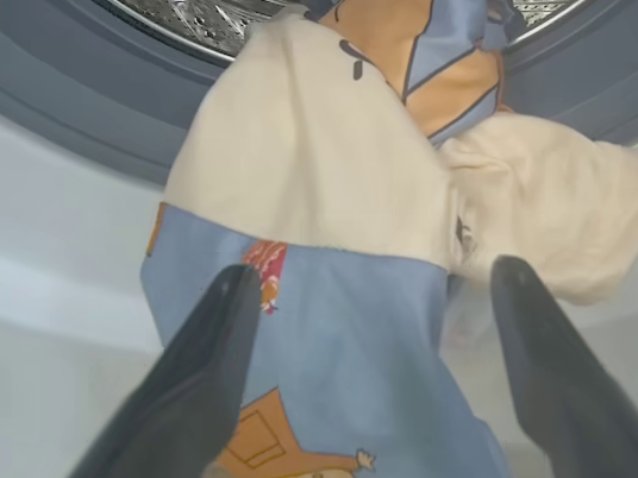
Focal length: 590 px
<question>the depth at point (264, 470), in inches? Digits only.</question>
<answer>7.2</answer>
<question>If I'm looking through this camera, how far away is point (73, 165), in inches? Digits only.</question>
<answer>9.1</answer>
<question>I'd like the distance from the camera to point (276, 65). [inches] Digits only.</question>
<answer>8.1</answer>
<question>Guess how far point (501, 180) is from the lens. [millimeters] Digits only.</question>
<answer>177</answer>
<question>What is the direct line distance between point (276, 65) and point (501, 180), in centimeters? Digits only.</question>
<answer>8.9</answer>
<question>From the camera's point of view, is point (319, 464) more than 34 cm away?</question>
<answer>no</answer>
